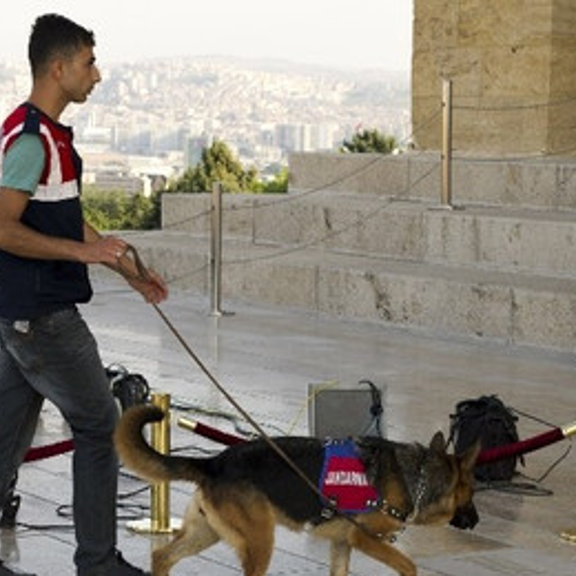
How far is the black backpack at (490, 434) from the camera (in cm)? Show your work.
Edges: (485, 394), (485, 484)
Real span ~ 37.6 cm
Span in the image = 484 - 394 = 90 px
Focal length ~ 2070 px
Distance = focal length * real span / span in the image = 2070 * 37.6 / 90 = 864.8 cm
